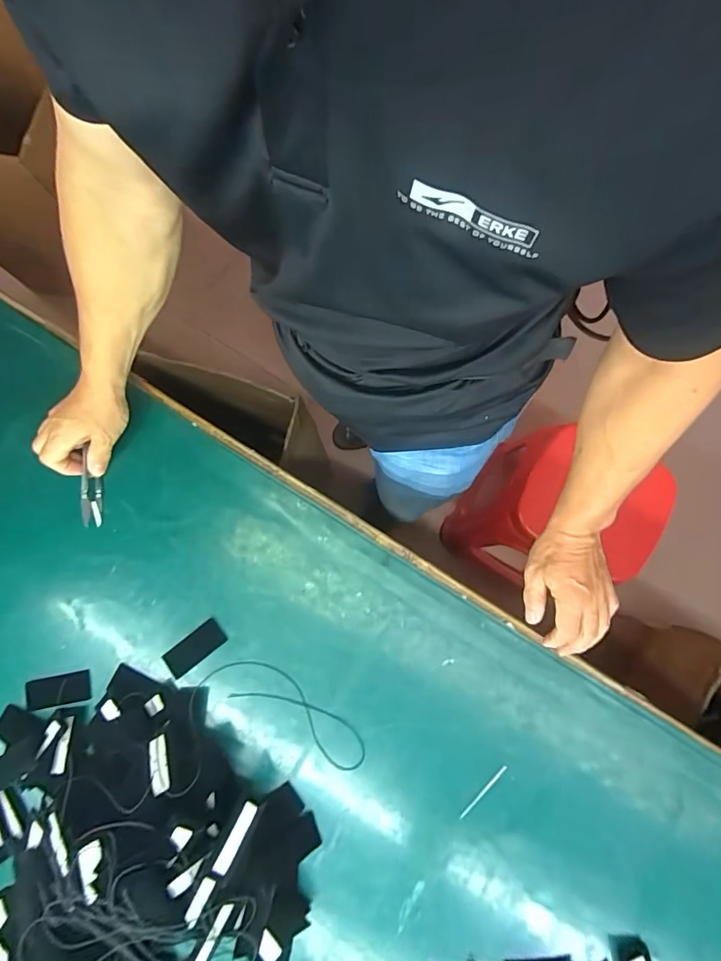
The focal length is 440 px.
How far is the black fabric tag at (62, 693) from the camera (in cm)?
51.9
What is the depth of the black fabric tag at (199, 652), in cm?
52.9
